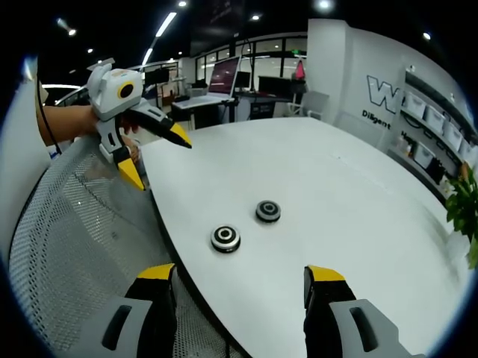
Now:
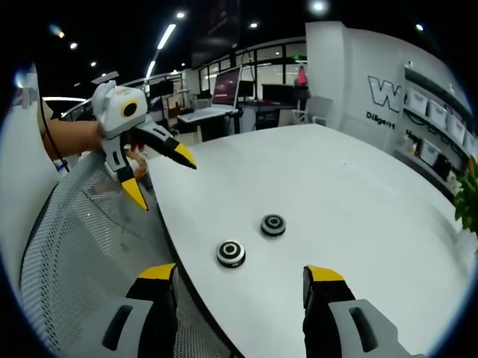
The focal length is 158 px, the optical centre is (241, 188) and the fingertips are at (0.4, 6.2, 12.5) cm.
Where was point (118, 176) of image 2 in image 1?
[113, 157]
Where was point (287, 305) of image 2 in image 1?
[283, 296]
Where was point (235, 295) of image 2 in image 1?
[230, 282]
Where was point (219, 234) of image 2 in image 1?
[213, 219]
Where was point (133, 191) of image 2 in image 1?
[129, 171]
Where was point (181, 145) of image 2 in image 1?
[176, 125]
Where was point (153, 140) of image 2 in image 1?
[148, 121]
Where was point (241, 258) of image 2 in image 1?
[236, 244]
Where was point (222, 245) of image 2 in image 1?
[216, 230]
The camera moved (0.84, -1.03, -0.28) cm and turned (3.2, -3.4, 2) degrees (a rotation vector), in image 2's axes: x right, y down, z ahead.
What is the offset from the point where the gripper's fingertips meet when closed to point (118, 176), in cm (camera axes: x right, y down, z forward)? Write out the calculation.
Match in image 1: (113, 157)
Lens distortion: too large to triangulate
Depth ≈ 16.8 cm
Right of the camera ≈ -16.7 cm
Down from the camera ≈ -1.7 cm
Offset = (right, down, depth) − fingertips = (-16.7, -1.7, 16.8) − (0.4, 6.2, 12.5) = (-17.1, -7.9, 4.3) cm
If I closed now, would that point be between the fingertips? no
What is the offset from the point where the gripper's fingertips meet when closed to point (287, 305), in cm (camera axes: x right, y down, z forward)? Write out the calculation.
Match in image 1: (283, 296)
Lens distortion: too large to triangulate
Depth ≈ 15.8 cm
Right of the camera ≈ 6.0 cm
Down from the camera ≈ 15.2 cm
Offset = (right, down, depth) − fingertips = (6.0, 15.2, 15.8) − (0.4, 6.2, 12.5) = (5.6, 9.0, 3.3) cm
If I closed now, would that point be between the fingertips? no
